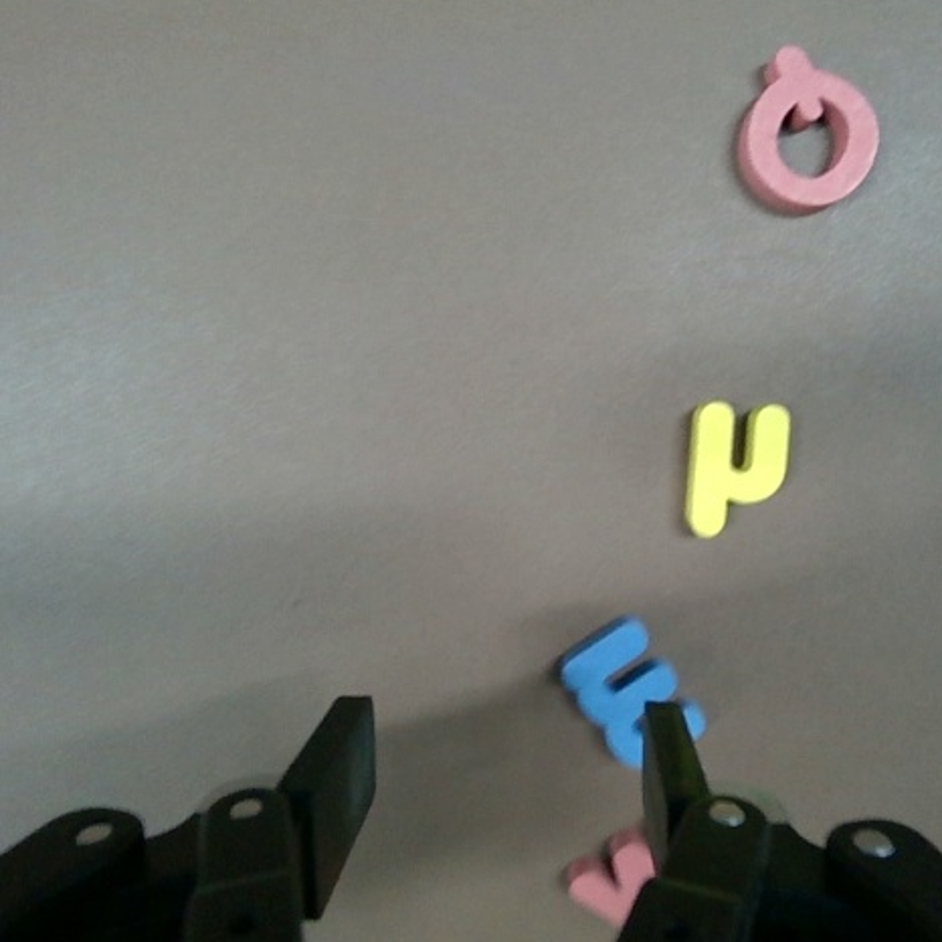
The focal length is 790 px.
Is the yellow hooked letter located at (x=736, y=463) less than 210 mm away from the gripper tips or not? yes
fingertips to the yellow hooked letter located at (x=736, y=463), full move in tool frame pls 57 mm right / 59 mm up / 46 mm forward
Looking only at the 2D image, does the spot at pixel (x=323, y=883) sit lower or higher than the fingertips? lower
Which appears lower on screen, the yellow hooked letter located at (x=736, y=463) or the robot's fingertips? the robot's fingertips
